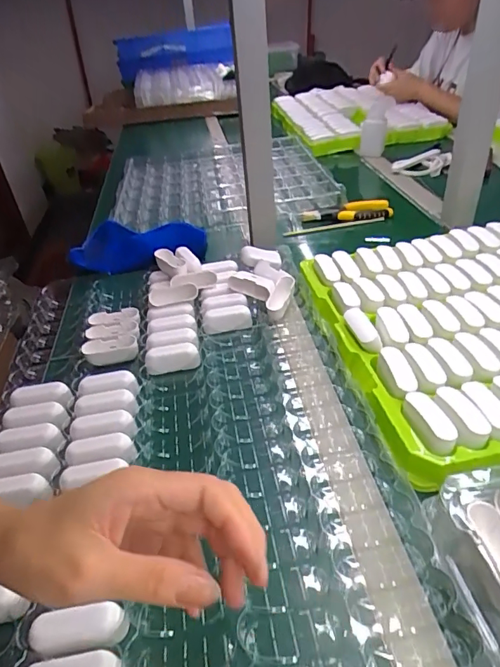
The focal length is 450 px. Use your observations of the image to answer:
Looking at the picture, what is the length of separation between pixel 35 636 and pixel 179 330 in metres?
0.339

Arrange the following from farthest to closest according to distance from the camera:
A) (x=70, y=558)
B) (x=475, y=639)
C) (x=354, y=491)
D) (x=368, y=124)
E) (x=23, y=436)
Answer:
(x=368, y=124), (x=23, y=436), (x=354, y=491), (x=475, y=639), (x=70, y=558)

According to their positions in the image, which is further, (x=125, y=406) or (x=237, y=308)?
(x=237, y=308)

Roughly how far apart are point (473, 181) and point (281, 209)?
0.340 m

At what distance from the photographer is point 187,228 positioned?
806mm

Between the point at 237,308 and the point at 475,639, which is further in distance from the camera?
the point at 237,308

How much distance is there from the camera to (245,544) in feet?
0.716

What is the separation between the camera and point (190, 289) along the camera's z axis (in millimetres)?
603

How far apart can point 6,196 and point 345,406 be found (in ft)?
7.823

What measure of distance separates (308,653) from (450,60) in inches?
56.80

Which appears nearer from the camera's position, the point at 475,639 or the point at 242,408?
the point at 475,639

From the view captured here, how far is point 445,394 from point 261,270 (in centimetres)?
32.0

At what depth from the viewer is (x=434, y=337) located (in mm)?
507

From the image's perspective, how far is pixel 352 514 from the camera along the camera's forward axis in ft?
1.250

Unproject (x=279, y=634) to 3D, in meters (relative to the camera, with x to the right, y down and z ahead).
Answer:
(0.021, 0.210, 0.315)

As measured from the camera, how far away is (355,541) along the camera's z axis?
364 millimetres

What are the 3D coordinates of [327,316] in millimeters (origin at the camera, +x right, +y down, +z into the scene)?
(100, -22, 580)

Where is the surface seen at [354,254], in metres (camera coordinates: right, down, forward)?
(0.158, -0.120, 0.681)

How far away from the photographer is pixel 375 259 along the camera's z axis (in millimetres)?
661

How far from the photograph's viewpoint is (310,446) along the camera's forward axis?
0.440 meters

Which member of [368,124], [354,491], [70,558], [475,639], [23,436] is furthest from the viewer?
[368,124]

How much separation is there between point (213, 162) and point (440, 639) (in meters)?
1.089

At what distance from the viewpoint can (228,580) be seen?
9.31 inches
